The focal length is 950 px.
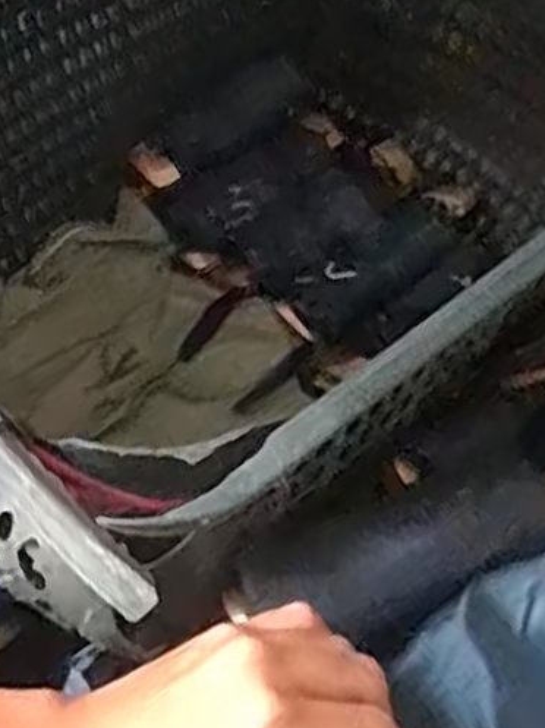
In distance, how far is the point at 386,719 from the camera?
0.344m

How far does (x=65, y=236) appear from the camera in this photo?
30.59 inches

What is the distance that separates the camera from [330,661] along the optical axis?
0.350m

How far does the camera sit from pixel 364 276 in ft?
2.466

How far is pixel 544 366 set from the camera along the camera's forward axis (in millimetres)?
558

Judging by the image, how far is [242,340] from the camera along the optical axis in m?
0.776

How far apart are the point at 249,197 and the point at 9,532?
459 mm

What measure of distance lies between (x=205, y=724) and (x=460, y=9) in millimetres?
646

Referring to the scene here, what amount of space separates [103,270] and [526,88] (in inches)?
15.18

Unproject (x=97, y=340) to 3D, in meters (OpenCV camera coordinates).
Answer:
(-0.143, -0.020, 0.762)

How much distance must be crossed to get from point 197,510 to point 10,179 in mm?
425

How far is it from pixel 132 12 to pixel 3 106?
12.8 cm

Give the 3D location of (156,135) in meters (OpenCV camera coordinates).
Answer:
(-0.101, -0.199, 0.796)

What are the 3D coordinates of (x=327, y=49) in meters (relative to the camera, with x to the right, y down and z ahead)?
(0.048, -0.275, 0.804)

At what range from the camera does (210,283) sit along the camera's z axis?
2.665 ft

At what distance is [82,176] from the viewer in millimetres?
770

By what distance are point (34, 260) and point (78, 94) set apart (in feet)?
0.463

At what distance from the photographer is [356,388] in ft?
1.354
